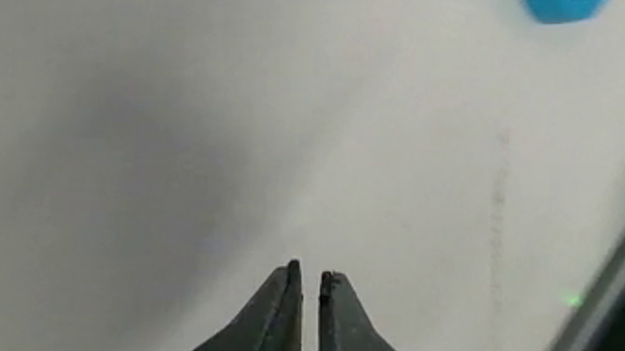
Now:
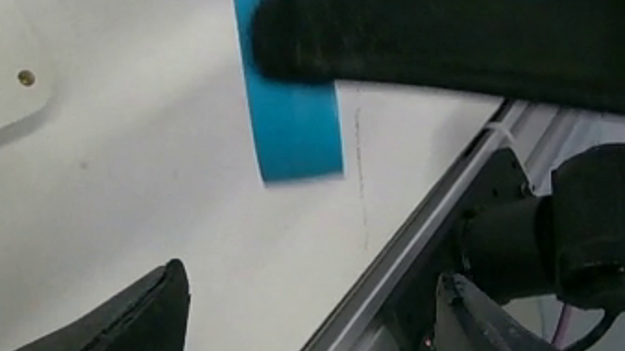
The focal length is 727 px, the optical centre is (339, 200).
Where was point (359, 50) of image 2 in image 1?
moved
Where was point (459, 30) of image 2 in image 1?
moved
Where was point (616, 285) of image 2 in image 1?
moved
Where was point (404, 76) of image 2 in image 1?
moved
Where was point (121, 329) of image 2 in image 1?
on the gripper
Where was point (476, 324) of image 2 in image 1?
on the gripper
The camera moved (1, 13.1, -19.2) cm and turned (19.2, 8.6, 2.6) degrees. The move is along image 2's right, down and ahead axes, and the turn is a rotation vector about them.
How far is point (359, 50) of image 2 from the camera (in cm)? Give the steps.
Match in image 1: it moved, so can't triangulate
Depth by eye ≈ 12.2 cm
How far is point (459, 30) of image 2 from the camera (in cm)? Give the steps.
Match in image 1: it moved, so can't triangulate
Depth by eye ≈ 12.0 cm
